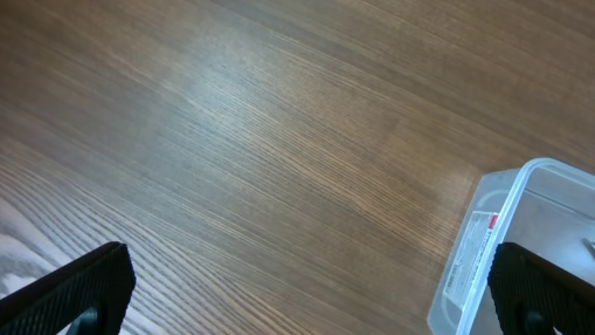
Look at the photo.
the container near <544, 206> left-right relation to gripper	Right
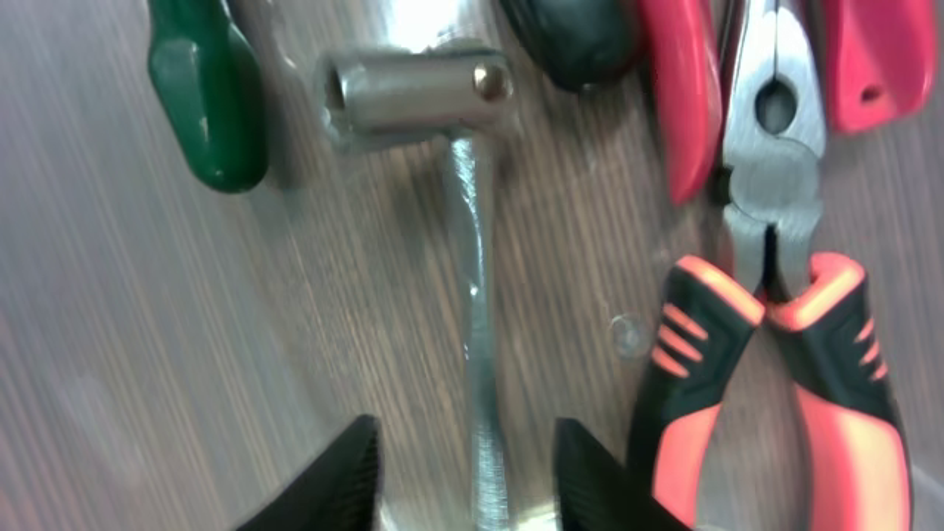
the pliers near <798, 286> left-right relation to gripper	Right
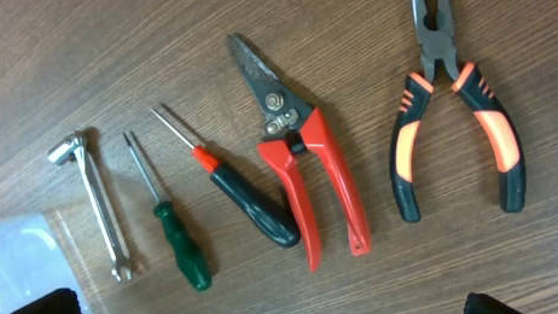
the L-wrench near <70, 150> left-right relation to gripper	Left
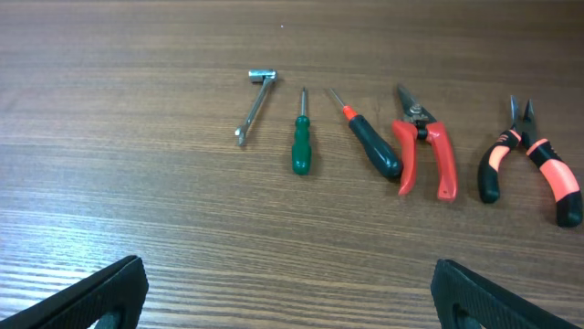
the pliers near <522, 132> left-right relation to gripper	Right
